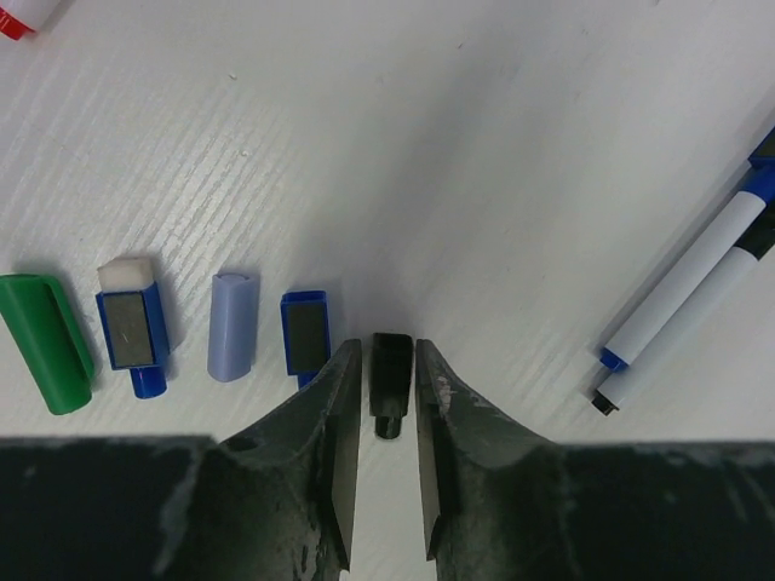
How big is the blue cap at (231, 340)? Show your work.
Actual size ≈ 3.2 cm
Edges: (229, 381), (236, 273)
Size in pixels = √((236 − 229)² + (381 − 273)²) = 108 px
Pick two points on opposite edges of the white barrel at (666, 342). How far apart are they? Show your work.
Actual size ≈ 6.6 cm
Edges: (611, 401), (749, 254)
Size in pixels = √((749 − 611)² + (401 − 254)²) = 202 px
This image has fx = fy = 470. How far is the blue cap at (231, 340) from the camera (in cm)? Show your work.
Depth = focal length × actual size / size in pixels = 470 × 3.2 / 108 = 13.9 cm
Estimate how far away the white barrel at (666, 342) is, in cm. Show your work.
Depth = focal length × actual size / size in pixels = 470 × 6.6 / 202 = 15.4 cm
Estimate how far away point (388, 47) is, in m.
0.129
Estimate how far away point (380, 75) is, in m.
0.130
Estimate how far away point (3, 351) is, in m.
0.133
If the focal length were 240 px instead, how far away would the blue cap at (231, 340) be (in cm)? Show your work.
Depth = focal length × actual size / size in pixels = 240 × 3.2 / 108 = 7.1 cm
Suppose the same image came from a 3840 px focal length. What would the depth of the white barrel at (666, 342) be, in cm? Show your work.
Depth = focal length × actual size / size in pixels = 3840 × 6.6 / 202 = 125.5 cm
